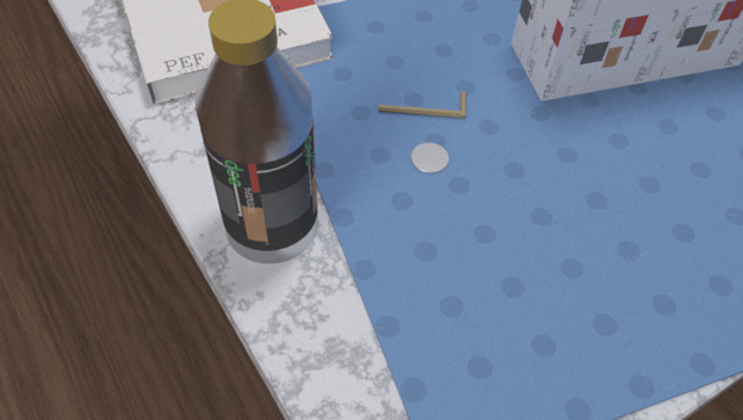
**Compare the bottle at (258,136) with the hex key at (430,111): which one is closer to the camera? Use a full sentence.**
Comparing the bottle at (258,136) and the hex key at (430,111), the smaller distance from the camera belongs to the bottle.

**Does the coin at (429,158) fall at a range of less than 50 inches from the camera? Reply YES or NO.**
YES

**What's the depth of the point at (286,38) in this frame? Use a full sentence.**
The point at (286,38) has a depth from the camera of 20.8 inches.

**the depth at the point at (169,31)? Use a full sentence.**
From where the picture was taken, the point at (169,31) is about 20.8 inches away.

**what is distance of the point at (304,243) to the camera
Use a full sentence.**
Measured from the camera, the point at (304,243) is 17.7 inches away.

